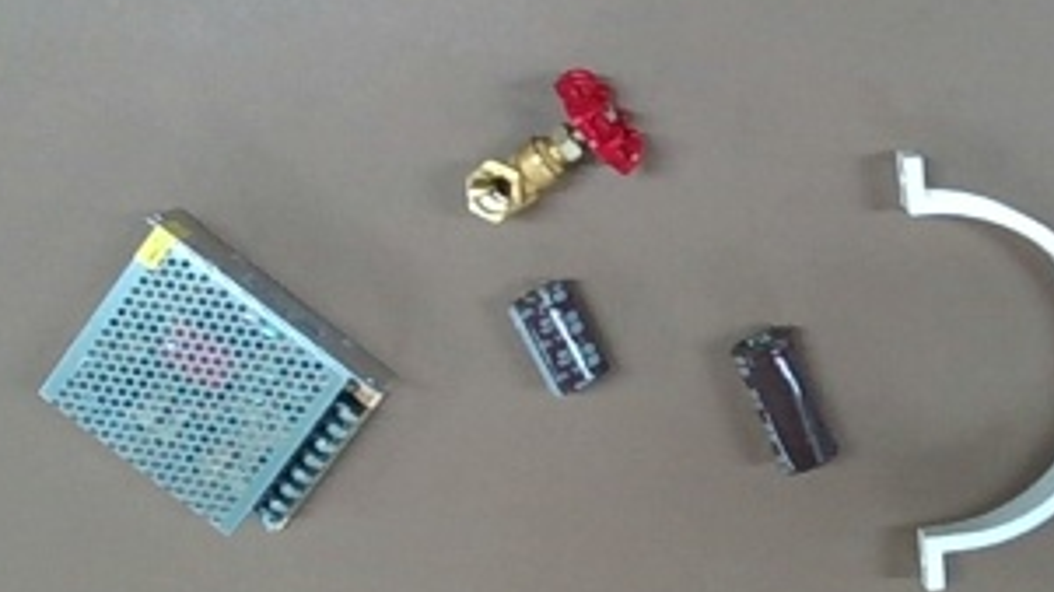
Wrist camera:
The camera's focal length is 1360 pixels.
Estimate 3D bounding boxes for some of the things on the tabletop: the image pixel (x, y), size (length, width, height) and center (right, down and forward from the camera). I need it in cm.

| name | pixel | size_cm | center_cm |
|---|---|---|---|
| brass valve with red handle | [597, 127] | [7.6, 4.7, 4.6] | [1.0, -6.2, 59.6] |
| silver metal power supply | [197, 369] | [12.6, 11.0, 3.8] | [-13.8, 3.7, 63.4] |

